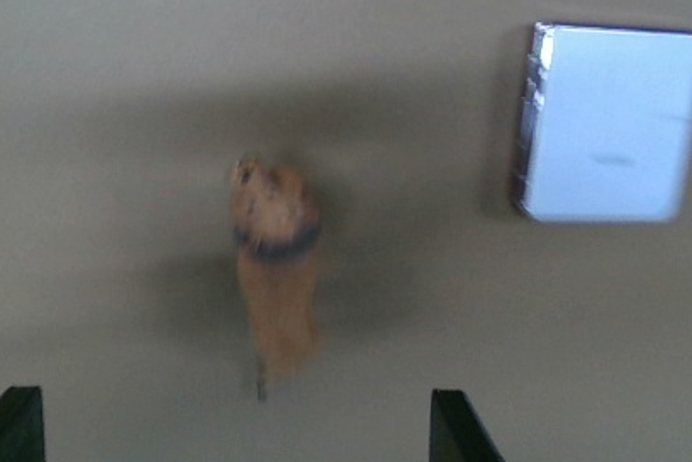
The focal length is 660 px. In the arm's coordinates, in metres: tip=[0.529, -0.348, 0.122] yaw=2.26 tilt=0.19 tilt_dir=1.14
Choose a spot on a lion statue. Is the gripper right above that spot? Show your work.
Lion statue: at (279, 277)
Going straight down, the gripper lands at: (230, 226)
Error right in the picture ≈ 0.017 m
Error up in the picture ≈ -0.002 m
Picture right, in the arm's axes = (cos(yaw), sin(yaw)) = (cos(2.26), sin(2.26)) = (-0.636, 0.772)
Picture up, in the arm's axes = (-sin(yaw), cos(yaw)) = (-0.772, -0.636)
Move = error right × picture right + error up × picture up = 0.017 × (-0.636, 0.772) + (-0.002) × (-0.772, -0.636) = (-0.009, 0.014) m
Goal = tip + move = (0.529, -0.348) + (-0.009, 0.014) = (0.520, -0.334) m
Distance to move = √((-0.009)² + 0.014²) = 0.017 m
Lined up (within 0.02 m)? 0.017 < 0.02, so yes
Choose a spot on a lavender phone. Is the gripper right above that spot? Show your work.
Lavender phone: at (611, 124)
Going straight down, the gripper lands at: (230, 226)
Error right in the picture ≈ 0.159 m
Error up in the picture ≈ 0.041 m
Picture right, in the arm's axes = (cos(yaw), sin(yaw)) = (cos(2.26), sin(2.26)) = (-0.636, 0.772)
Picture up, in the arm's axes = (-sin(yaw), cos(yaw)) = (-0.772, -0.636)
Move = error right × picture right + error up × picture up = 0.159 × (-0.636, 0.772) + 0.041 × (-0.772, -0.636) = (-0.133, 0.097) m
Goal = tip + move = (0.529, -0.348) + (-0.133, 0.097) = (0.396, -0.251) m
Distance to move = √((-0.133)² + 0.097²) = 0.165 m
Lined up (within 0.02 m)? 0.165 ≥ 0.02, so no
